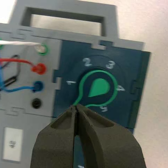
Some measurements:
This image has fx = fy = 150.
Prompt: Am I right that the knob seen at <99, 87> is closer to the camera than the spot at <20, 158>, or not?
Response: yes

Prompt: Am I right that the blue panel seen at <133, 70> is closer to the camera than the spot at <130, 35>, or not?
Response: yes

Prompt: Am I right that the spot at <163, 11> is closer to the camera than the spot at <123, 59>, or not?
Response: no

